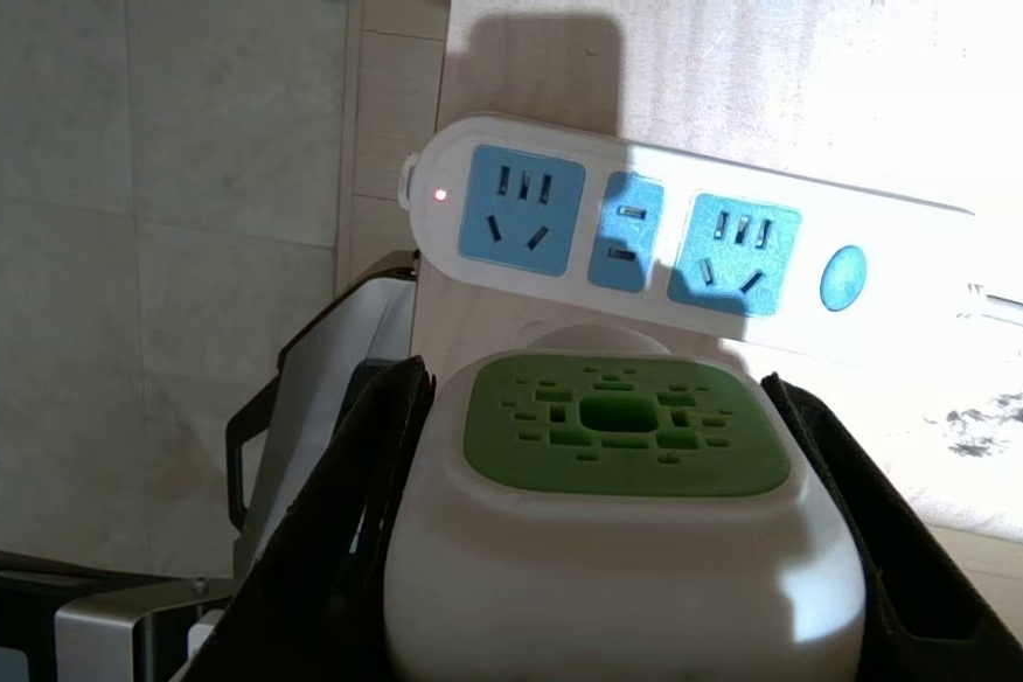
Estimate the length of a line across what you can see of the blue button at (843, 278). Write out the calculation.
True span ≈ 1.9 cm
Endpoints: (843, 248), (843, 310)
Apparent span = 310 - 248 = 62 px
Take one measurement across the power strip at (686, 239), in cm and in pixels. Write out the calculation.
True span ≈ 5.1 cm
Endpoints: (669, 324), (704, 157)
Apparent span = sqrt((704 - 669)^2 + (324 - 157)^2) = 171 px
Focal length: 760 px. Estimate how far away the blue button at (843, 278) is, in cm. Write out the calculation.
Distance = focal length * true span / apparent span = 760 * 1.9 / 62 = 23.3 cm
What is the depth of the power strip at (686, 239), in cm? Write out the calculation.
Distance = focal length * true span / apparent span = 760 * 5.1 / 171 = 22.7 cm
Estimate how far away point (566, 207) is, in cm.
23.0
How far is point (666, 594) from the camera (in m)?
0.071
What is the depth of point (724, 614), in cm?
7.1
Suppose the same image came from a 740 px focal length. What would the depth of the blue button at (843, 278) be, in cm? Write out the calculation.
Distance = focal length * true span / apparent span = 740 * 1.9 / 62 = 22.7 cm
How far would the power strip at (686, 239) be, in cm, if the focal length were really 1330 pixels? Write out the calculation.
Distance = focal length * true span / apparent span = 1330 * 5.1 / 171 = 39.7 cm
